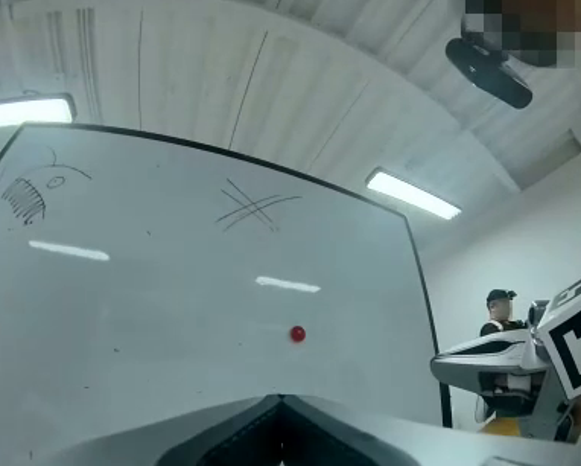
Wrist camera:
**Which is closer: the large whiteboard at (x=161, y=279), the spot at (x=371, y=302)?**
the large whiteboard at (x=161, y=279)

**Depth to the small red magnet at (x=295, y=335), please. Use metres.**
about 0.390 m

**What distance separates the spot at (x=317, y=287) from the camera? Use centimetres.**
about 47.2 cm

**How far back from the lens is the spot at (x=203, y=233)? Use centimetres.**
about 41.6 cm

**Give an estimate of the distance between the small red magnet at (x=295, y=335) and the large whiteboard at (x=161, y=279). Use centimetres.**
about 25.6 cm

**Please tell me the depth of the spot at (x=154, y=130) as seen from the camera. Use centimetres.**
about 168.5 cm

